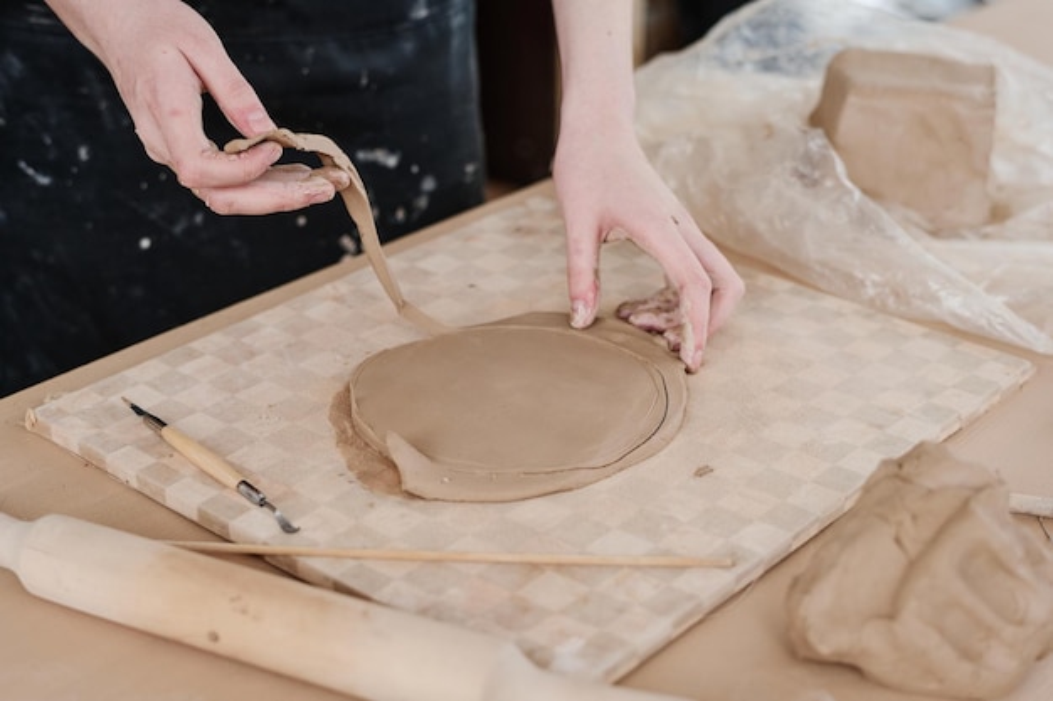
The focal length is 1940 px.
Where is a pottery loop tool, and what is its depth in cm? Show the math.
Pixel: (211, 464)
Endpoints: (121, 397), (298, 530)
Apparent size = sqrt((298 - 121)**2 + (530 - 397)**2) = 221 px
Real size ~ 12.4 cm
Distance from the camera = focal length * real size / apparent size = 1940 * 12.4 / 221 = 108.9 cm
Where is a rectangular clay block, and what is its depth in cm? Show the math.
Pixel: (912, 131)
Endpoints: (833, 57), (989, 202)
Apparent size = sqrt((989 - 833)**2 + (202 - 57)**2) = 213 px
Real size ~ 15.0 cm
Distance from the camera = focal length * real size / apparent size = 1940 * 15.0 / 213 = 136.6 cm
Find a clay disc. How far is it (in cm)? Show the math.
Pixel: (518, 407)
Endpoints: (354, 421), (683, 394)
Apparent size = sqrt((683 - 354)**2 + (421 - 394)**2) = 330 px
Real size ~ 19.2 cm
Distance from the camera = focal length * real size / apparent size = 1940 * 19.2 / 330 = 112.9 cm
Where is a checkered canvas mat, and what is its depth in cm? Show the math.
Pixel: (682, 498)
Endpoints: (49, 437), (1025, 377)
Apparent size = sqrt((1025 - 49)**2 + (437 - 377)**2) = 978 px
Real size ~ 56.8 cm
Distance from the camera = focal length * real size / apparent size = 1940 * 56.8 / 978 = 112.7 cm
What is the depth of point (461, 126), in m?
1.578
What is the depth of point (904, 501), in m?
0.944
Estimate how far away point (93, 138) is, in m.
1.411
